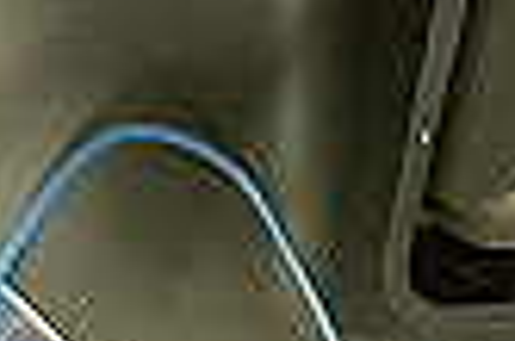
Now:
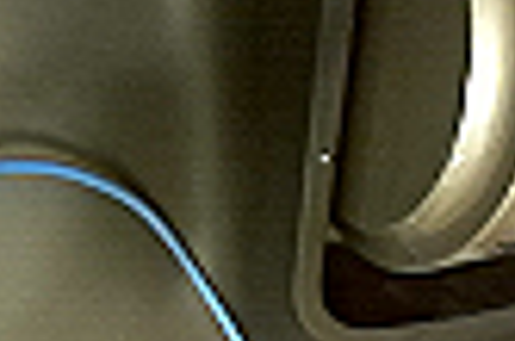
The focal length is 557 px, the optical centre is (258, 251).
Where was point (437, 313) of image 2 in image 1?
[513, 294]
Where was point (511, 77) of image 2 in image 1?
out of view
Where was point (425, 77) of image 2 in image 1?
out of view
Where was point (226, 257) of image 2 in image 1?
[316, 231]
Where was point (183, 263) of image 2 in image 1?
[276, 235]
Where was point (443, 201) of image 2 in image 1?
out of view
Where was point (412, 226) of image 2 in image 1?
out of view
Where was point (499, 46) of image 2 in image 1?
out of view
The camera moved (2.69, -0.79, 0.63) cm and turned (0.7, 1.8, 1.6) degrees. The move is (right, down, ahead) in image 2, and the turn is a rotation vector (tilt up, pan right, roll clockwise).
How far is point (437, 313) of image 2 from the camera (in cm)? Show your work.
Same point in image 1: (513, 294)
Lens distortion: small
With the camera's turn undone = (513, 294) rotated by (-0.7, -1.8, -1.6) degrees = (494, 293)
Parallax in x = 494 − 437 = 57 px
Pixels from centre = 494 − 258 = 236 px
Depth = (focal length × move right − pixels from centre × move ahead) / parallax = (557 × 2.69 − 236 × 0.63) / 57 = (1498.33 − 148.68) / 57 = 1349.65 / 57 = 23.7 cm
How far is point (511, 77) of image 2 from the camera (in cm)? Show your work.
Same point in image 1: out of view, so can't triangulate
Depth ≈ 12.4 cm
